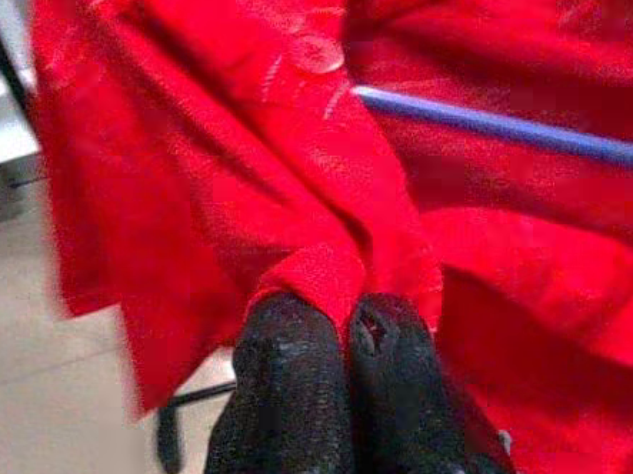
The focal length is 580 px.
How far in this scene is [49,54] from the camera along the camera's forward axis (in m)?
0.148

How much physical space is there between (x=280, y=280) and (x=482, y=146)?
0.305 ft

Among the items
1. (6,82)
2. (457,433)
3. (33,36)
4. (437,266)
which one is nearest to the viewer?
(457,433)

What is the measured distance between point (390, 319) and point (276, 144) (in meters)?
0.046

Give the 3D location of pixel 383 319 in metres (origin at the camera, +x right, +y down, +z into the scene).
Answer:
(0.009, 0.011, 0.079)

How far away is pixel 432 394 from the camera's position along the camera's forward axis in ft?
0.221

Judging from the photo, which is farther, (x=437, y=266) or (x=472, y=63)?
(x=472, y=63)

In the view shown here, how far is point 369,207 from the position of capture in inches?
4.08

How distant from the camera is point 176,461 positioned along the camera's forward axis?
83.3 cm

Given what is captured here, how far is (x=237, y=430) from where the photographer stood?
2.49 inches

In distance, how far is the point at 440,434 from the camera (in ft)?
0.204

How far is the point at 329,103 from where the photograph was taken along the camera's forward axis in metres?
0.113

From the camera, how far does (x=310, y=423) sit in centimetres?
6.0

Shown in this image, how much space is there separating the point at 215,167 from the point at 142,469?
853mm

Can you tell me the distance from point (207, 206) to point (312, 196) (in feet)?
0.071

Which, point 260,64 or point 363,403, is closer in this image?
point 363,403

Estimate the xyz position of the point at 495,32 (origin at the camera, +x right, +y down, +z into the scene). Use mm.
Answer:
(49, -56, 163)

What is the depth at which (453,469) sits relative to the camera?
5.8 centimetres

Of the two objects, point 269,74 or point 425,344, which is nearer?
point 425,344

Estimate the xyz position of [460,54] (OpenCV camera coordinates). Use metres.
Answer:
(0.041, -0.051, 0.167)

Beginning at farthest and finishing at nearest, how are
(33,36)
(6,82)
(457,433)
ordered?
(6,82) > (33,36) > (457,433)

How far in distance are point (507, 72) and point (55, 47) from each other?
120 mm

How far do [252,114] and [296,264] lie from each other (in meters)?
0.037
